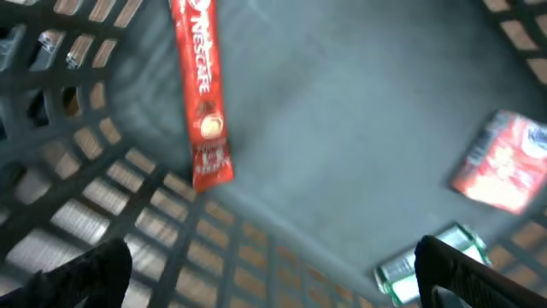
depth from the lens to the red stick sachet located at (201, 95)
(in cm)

roughly 19.0 centimeters

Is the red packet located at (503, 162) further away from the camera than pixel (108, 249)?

yep

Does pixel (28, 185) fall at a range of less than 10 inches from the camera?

yep

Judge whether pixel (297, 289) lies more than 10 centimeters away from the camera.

yep

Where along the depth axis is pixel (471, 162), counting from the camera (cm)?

roughly 23.2 centimeters

